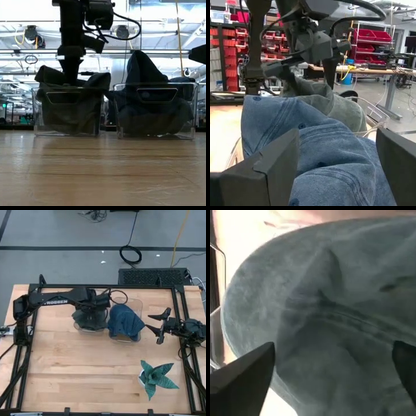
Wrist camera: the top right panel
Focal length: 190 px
Along the direction of approach, how far does the blue hat at (323, 149) lie ahead of the tips? Use a full sentence.
Measured along the approach axis, the fingertips are short of the blue hat at (323, 149) by 6.9 cm.
How far is the blue hat at (323, 149) laterally from where the fingertips are? Use a full sentence.
The left/right displacement of the blue hat at (323, 149) relative to the tool tip is 0.6 cm left.
In the camera on the hand, the blue hat at (323, 149) is how much up or down from the gripper center line? Use a full sentence.
In the wrist view, the vertical jog that puts the tool tip in line with the blue hat at (323, 149) is 5.7 cm down.
